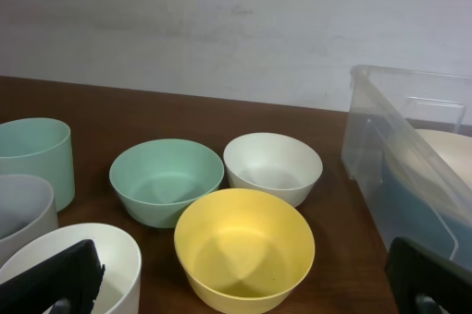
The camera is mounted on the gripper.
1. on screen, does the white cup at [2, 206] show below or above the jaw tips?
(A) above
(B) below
(A)
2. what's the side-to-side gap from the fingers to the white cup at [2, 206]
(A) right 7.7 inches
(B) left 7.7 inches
(B)
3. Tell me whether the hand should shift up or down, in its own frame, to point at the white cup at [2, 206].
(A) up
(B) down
(B)
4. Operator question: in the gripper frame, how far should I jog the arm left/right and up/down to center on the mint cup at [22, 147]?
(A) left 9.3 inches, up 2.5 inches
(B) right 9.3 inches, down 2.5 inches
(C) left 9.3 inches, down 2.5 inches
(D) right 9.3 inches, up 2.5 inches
(C)
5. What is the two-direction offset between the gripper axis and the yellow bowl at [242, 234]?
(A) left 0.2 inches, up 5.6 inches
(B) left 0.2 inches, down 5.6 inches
(B)
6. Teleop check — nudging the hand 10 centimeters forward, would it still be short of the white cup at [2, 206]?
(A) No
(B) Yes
(B)
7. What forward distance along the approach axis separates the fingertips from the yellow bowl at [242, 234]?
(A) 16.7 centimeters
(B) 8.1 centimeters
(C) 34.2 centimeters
(A)
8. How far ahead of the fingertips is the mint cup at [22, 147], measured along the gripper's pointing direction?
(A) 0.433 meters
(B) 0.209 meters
(B)
